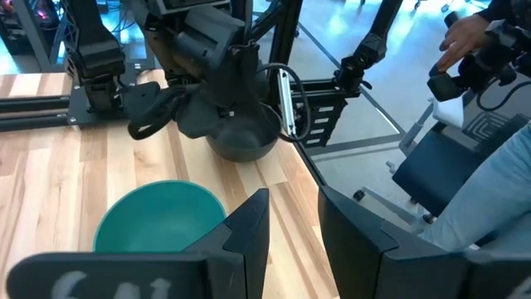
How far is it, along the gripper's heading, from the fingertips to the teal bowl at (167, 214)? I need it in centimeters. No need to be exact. 24
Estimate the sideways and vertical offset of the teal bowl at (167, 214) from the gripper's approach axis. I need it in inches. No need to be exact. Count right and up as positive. (-6, -6)
